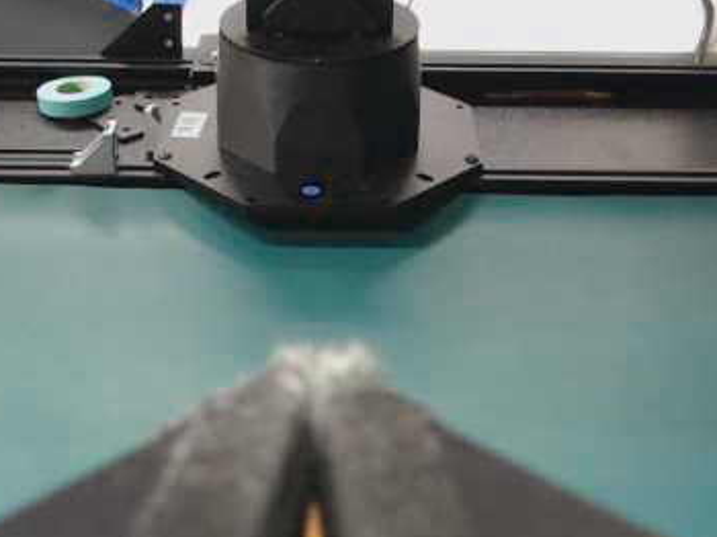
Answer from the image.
From this vantage point, how far off is the spot at pixel <621, 398>? Roughly is fine. approx. 577mm
How far away from the viewer does the spot at pixel <595, 380> sit? Roughly is fine. approx. 589mm
How much more distant than the spot at pixel <599, 447> is the spot at pixel <105, 212>? Roughly is fine. approx. 170mm
So how far away from us is the spot at pixel <482, 328> in this picture? Roughly is fine. approx. 623mm
What's the straight distance from the spot at pixel <105, 212> over to the spot at pixel <599, 447>? Roughly is fine. approx. 308mm
Determine the distance from the spot at pixel <711, 298> to the spot at pixel <482, 328>. Roughly is fine. approx. 120mm
Quick one: depth of the spot at pixel <64, 265>? Roughly is fine. approx. 665mm
How far is the spot at pixel <711, 298> from where the picture was taken? Roughly is fine. approx. 656mm
